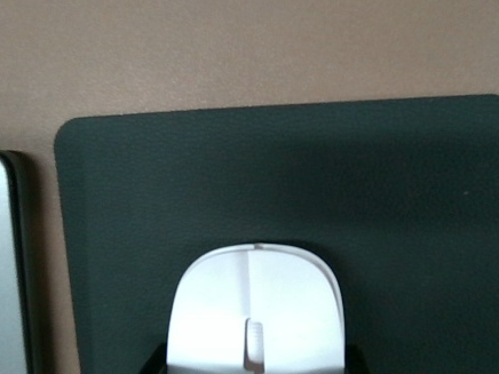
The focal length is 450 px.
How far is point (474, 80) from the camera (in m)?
0.15
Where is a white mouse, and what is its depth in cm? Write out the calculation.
Location: (255, 355)
Edge pixels: (167, 363), (343, 363)
Apparent span = 343 - 167 = 176 px
True span ~ 5.4 cm
Depth = focal length * true span / apparent span = 450 * 5.4 / 176 = 13.8 cm
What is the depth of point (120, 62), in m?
0.15
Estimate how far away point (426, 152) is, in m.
0.15
